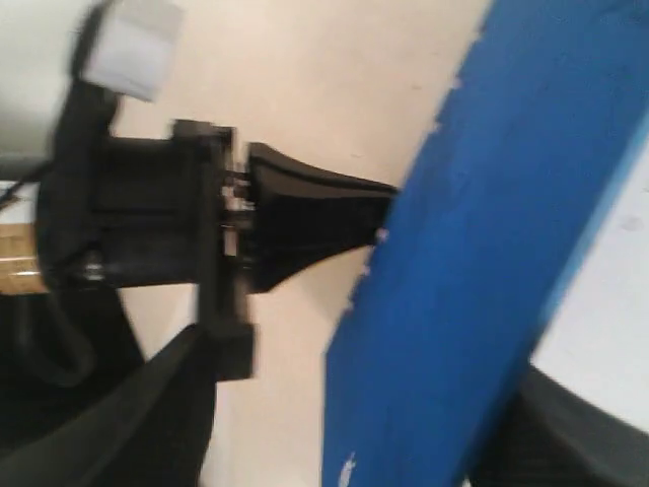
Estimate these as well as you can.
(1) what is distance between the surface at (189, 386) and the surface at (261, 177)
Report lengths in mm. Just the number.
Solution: 104
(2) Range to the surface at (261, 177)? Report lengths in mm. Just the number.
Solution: 191
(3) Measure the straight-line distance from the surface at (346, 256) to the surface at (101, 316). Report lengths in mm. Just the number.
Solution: 308
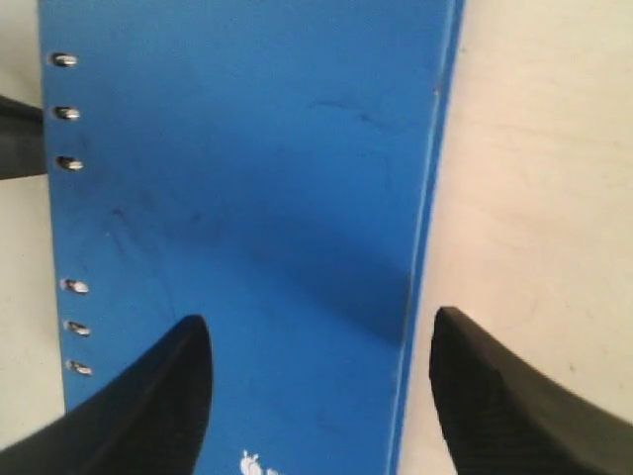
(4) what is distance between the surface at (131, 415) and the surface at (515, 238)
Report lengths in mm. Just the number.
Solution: 97
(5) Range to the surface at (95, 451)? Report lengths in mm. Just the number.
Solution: 65
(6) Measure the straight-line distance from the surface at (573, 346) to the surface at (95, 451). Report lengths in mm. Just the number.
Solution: 110
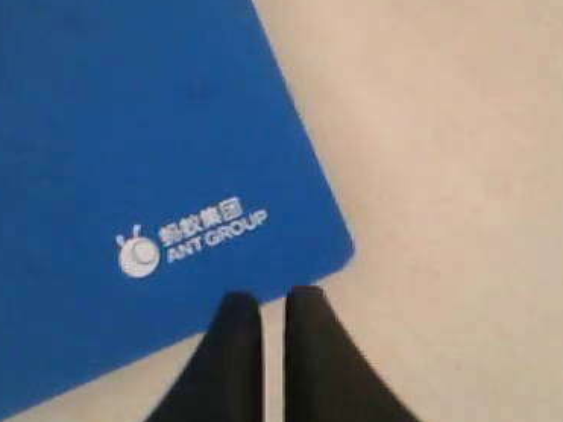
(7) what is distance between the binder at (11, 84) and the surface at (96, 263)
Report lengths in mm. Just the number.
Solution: 51
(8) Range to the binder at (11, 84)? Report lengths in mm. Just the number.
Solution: 187
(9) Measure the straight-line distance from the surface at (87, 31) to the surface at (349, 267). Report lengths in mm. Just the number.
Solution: 90
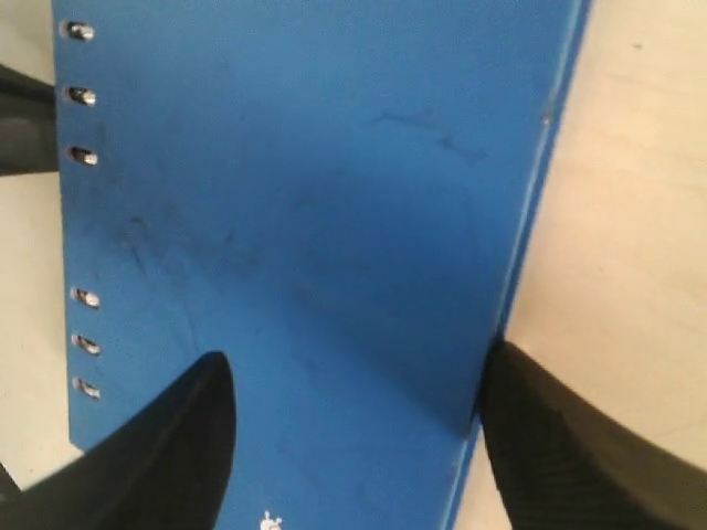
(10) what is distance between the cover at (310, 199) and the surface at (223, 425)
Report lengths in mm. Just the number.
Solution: 51
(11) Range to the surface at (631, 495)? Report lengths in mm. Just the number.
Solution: 65
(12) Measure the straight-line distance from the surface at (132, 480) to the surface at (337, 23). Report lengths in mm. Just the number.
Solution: 89
